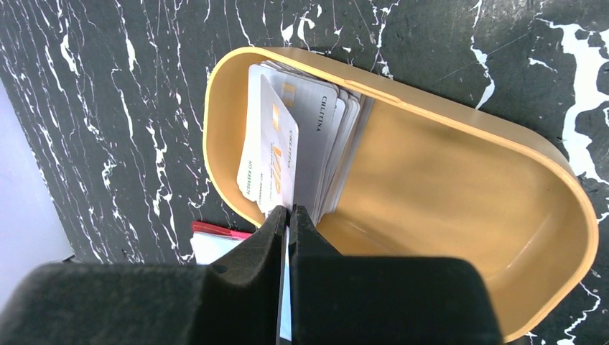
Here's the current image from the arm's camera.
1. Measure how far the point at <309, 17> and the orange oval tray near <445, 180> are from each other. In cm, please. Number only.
11.7
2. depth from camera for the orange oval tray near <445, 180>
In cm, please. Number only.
16.4
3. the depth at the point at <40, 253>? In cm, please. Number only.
59.8
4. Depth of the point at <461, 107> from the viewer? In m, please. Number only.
0.134
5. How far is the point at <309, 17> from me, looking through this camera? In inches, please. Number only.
6.9
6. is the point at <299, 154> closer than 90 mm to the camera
no
